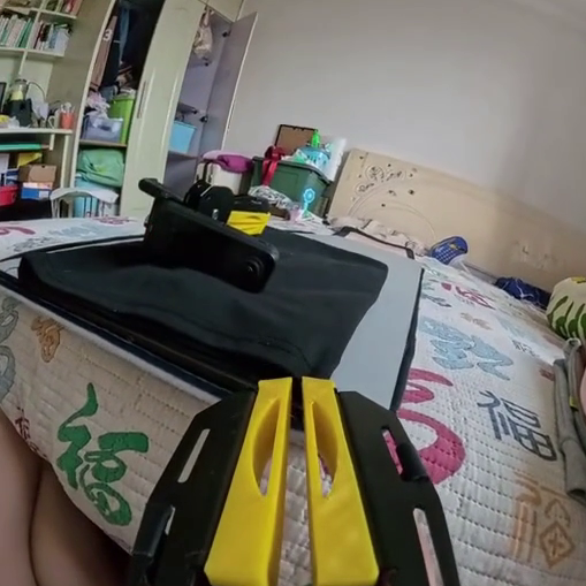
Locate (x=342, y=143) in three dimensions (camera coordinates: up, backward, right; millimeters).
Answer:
(2469, -5174, 772)

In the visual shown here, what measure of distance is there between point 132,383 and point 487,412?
0.645 meters

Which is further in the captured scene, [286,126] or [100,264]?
[286,126]

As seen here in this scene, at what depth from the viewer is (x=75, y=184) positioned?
4.302 meters

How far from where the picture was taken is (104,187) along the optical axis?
470.9 cm

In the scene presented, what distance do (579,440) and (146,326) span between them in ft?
2.751

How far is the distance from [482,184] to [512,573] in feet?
17.442

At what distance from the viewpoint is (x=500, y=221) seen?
171.75 inches

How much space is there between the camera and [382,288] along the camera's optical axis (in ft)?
3.654

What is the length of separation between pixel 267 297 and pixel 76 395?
406 mm

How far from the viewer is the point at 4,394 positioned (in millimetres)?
605

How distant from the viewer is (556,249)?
4.016 meters

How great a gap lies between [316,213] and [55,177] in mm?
3986

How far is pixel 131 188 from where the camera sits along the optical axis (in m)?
5.025

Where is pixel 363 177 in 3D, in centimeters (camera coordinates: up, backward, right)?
(187.1, -513.4, 108.5)

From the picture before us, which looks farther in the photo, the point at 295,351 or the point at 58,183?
the point at 58,183

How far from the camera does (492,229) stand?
4.417 meters

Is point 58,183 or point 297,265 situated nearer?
point 297,265

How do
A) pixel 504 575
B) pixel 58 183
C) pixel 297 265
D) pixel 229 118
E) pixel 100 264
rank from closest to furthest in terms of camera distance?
pixel 504 575, pixel 100 264, pixel 297 265, pixel 58 183, pixel 229 118

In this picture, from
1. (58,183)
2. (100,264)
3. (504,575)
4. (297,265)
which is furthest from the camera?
(58,183)

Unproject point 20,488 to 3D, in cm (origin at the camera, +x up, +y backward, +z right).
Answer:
(-41.2, -52.4, -67.9)

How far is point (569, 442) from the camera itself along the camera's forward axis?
44.0 centimetres

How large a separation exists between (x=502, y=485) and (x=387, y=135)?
18.086ft
